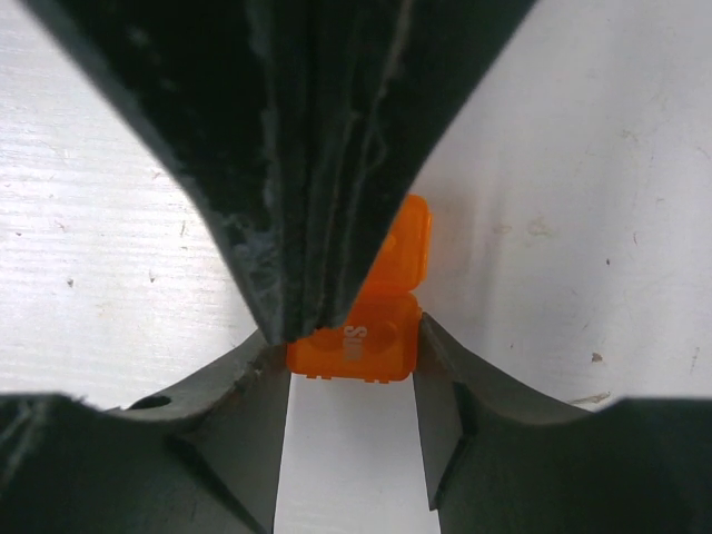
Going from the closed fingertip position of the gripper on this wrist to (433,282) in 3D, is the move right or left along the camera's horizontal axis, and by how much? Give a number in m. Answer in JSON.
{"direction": "right", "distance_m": 0.028}

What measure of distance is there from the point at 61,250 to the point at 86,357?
3.9 centimetres

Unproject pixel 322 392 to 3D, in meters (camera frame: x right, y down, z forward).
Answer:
(-0.013, 0.045, 0.159)

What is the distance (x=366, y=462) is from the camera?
0.537 ft

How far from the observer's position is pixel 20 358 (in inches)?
6.14

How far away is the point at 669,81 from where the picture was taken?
0.141 metres

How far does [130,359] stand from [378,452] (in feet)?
0.320

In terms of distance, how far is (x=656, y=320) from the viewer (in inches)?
6.11

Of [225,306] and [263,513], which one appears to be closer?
[263,513]

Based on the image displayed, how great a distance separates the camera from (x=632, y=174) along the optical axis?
14.6 cm

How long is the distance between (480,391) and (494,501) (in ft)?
0.064

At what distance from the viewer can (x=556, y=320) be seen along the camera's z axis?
0.155m

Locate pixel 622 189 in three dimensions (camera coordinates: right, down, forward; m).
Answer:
(0.091, -0.028, 0.147)

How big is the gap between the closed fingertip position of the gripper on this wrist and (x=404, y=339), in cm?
2.4

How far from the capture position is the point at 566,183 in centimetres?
14.7

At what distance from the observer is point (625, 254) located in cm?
15.1

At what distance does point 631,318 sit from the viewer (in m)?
0.155

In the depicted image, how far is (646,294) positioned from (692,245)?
23 mm

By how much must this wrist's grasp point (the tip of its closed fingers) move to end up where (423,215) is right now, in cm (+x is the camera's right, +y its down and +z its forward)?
(2.1, -3.4, -2.2)

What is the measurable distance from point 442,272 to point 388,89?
4.69 inches

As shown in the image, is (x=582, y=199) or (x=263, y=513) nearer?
(x=263, y=513)

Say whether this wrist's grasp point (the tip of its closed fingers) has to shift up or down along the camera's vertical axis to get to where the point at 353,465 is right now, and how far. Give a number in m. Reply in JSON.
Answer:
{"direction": "down", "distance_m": 0.057}

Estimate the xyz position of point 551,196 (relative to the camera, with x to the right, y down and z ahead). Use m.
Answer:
(0.066, -0.025, 0.147)

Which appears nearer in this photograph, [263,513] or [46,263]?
[263,513]

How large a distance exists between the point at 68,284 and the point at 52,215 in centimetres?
2.4

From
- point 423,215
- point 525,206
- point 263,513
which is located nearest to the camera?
point 263,513

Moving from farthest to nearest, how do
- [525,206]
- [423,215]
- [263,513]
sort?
[525,206] → [423,215] → [263,513]
